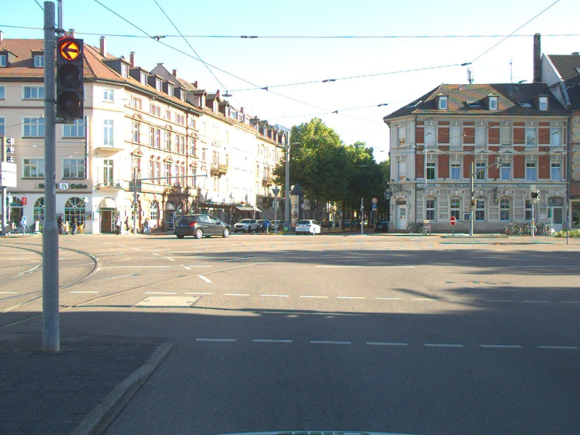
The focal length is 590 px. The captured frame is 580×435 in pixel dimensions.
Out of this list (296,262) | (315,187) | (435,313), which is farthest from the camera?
(315,187)

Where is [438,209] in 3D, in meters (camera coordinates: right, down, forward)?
(14.73, -0.78, 57.83)

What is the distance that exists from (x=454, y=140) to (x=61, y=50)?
5550 cm

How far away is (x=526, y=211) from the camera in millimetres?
62351

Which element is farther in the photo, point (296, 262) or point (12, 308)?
point (296, 262)

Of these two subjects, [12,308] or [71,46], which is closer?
[71,46]

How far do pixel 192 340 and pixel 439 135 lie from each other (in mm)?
54043

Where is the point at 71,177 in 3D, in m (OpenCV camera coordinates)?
(-21.40, -3.75, 57.37)

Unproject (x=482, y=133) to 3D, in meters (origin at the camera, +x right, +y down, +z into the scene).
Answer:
(19.13, -7.95, 58.09)

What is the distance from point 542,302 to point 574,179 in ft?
175

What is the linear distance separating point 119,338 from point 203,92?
7343cm

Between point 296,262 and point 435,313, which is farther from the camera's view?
point 296,262

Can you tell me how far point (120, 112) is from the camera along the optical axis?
58.6 meters

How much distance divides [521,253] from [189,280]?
14.9 m

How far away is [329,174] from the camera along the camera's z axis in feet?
225

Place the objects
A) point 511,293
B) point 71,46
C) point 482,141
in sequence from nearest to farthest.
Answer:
point 71,46
point 511,293
point 482,141

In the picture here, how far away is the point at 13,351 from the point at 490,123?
57.5 m

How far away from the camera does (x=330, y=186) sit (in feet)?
244

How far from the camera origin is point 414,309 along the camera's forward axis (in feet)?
31.0

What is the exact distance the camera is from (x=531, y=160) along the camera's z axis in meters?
58.2

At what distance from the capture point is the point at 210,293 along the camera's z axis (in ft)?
34.9

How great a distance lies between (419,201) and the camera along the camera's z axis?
57814 millimetres

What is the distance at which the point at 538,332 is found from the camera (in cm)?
784
